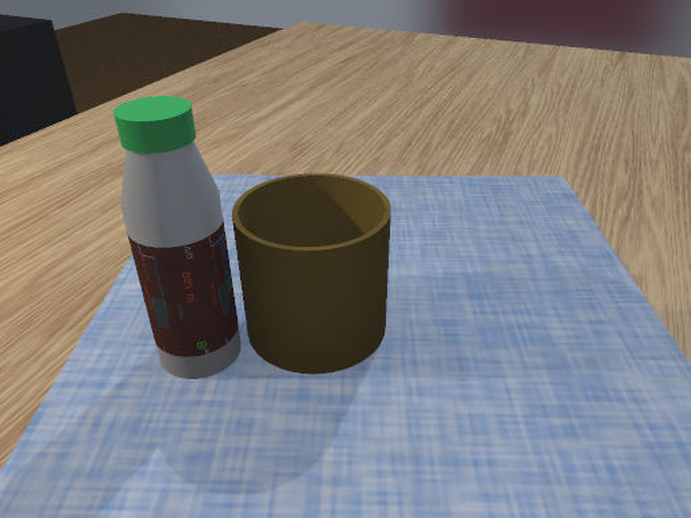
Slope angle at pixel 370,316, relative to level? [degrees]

90°

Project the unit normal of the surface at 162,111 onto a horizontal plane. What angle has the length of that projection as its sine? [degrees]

0°

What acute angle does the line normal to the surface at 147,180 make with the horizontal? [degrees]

17°

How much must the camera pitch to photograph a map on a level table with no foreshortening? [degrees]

56°

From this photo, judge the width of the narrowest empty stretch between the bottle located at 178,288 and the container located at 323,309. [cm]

0.4 cm

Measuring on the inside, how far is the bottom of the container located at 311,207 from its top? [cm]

6.7 cm

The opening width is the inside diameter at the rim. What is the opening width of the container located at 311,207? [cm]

7.1 cm

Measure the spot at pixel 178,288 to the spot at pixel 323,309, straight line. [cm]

6.5 cm

